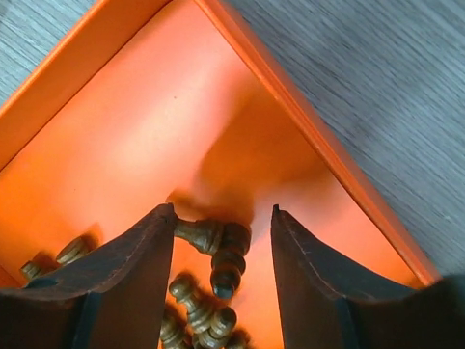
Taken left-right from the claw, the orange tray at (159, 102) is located 2.7 centimetres left.
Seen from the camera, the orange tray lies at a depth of 16.4 centimetres.
